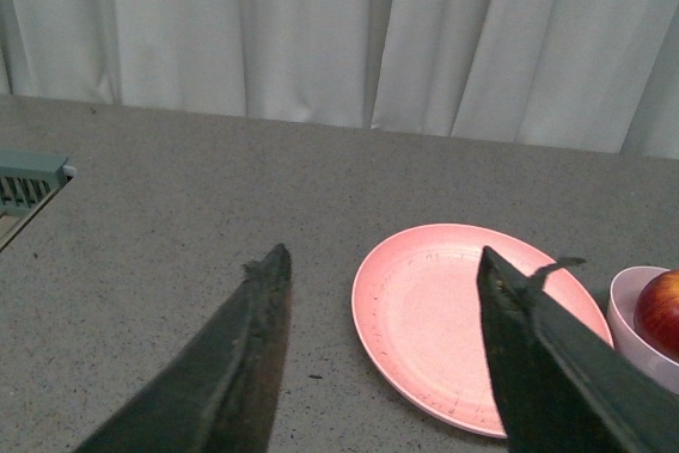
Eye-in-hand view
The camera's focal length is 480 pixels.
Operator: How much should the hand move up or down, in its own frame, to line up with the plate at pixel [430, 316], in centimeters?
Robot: You'd move 27.1 cm down.
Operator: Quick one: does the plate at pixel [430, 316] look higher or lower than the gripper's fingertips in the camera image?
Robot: In the camera image, the plate at pixel [430, 316] appears lower than the gripper's fingertips.
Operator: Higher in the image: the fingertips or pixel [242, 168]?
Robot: Pixel [242, 168] is higher in the image.
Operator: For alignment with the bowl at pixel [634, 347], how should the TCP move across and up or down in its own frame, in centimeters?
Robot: The gripper should go 24.5 cm right and 26.2 cm down.
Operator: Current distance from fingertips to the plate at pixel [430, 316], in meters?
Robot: 0.370 m in a straight line.
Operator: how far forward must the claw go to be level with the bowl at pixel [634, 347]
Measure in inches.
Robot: Something like 7.7 in.
